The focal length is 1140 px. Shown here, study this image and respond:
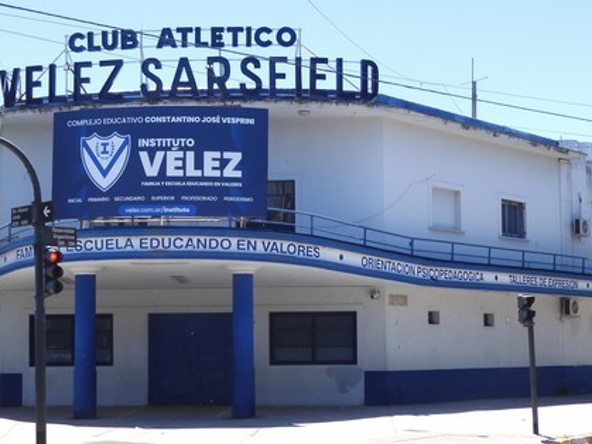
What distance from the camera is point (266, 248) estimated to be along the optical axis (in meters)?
24.5

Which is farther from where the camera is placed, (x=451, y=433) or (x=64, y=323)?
(x=64, y=323)

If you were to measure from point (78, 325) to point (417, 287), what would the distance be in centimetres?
914

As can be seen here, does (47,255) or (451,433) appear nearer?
(47,255)

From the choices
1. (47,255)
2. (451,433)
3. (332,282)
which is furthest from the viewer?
(332,282)

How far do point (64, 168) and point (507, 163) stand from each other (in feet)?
46.6

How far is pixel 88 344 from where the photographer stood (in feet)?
80.6

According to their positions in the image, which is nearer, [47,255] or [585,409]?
[47,255]

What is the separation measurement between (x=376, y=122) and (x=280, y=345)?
6.24 metres

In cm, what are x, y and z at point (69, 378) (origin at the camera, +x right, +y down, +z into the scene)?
(-589, 407, 2931)

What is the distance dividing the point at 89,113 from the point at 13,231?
5.30m

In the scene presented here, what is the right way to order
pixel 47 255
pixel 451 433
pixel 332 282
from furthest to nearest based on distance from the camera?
pixel 332 282 > pixel 451 433 > pixel 47 255

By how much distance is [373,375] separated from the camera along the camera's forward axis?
93.6 ft

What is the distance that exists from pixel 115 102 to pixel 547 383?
1519 centimetres

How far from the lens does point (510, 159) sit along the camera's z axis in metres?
33.8

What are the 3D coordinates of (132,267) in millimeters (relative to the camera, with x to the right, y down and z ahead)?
(-3652, 1022, 25227)

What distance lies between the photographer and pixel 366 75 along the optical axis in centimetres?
2861

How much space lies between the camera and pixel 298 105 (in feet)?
93.2

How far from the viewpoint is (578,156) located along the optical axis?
118ft

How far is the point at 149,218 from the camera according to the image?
2494 centimetres

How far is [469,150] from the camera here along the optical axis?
32.3m

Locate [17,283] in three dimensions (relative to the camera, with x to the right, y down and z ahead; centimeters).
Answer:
(-698, 154, 2822)

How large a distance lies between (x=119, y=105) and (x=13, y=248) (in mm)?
4968
